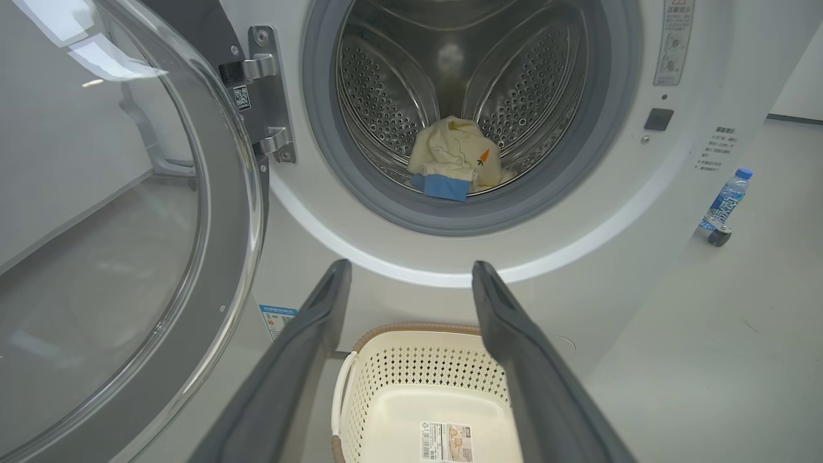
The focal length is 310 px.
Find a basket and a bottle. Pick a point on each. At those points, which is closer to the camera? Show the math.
Basket: pixel (421, 409), depth ≈ 50.0 cm
Bottle: pixel (735, 187), depth ≈ 90.6 cm
Compare the depths: 50.0 < 90.6
Closer: basket
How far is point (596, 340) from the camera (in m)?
0.47
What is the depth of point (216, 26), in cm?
23.0
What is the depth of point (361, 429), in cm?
45.2
